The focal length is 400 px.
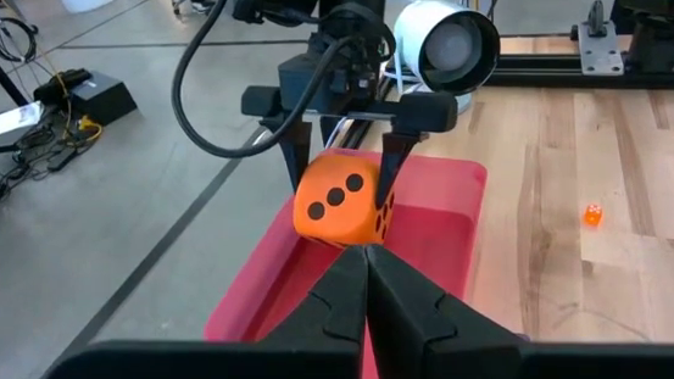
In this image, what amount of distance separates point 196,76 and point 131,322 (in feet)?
7.182

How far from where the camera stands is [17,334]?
1522mm

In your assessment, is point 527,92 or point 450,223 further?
point 527,92

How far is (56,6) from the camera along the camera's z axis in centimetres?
526.8

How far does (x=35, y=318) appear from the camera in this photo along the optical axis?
5.135 ft

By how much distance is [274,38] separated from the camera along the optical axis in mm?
3412

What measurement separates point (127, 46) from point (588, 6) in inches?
159.80

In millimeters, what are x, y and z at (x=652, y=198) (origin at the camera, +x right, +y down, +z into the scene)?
(324, 9, 408)

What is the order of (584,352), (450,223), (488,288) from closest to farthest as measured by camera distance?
(584,352) → (488,288) → (450,223)

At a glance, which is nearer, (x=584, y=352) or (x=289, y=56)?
(x=584, y=352)

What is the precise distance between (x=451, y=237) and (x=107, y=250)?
1.836 m

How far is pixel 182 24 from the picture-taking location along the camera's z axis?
4136mm

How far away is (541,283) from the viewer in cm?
35.9

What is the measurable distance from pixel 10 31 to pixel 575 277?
4153 millimetres

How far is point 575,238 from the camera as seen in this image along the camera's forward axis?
0.388 m

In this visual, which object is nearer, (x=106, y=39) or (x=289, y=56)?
(x=289, y=56)

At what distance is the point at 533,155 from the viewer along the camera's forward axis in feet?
1.598

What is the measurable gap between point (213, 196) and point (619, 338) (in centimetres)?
184.5

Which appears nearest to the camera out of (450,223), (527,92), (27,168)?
(450,223)

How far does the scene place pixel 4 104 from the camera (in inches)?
124.87

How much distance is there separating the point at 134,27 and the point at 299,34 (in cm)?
228.1

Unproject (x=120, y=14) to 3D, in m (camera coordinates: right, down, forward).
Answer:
(-2.761, -2.233, 4.919)

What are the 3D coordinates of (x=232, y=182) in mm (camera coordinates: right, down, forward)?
(-538, -38, 2015)
